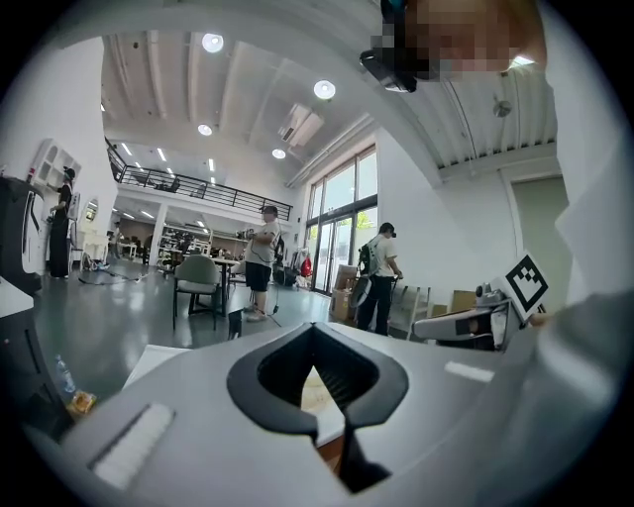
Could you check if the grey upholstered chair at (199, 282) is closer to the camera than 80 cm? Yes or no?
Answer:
No.
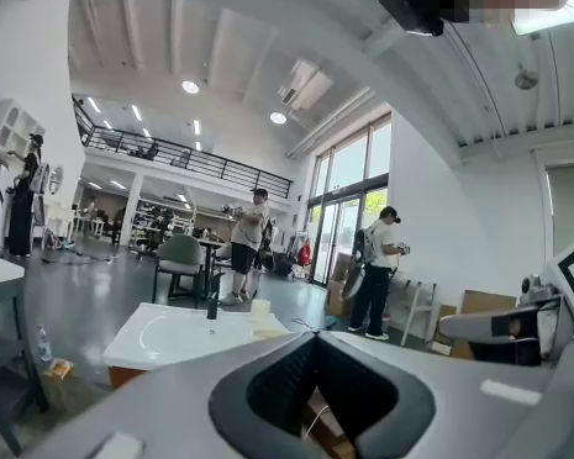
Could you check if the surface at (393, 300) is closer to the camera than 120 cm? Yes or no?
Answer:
No.
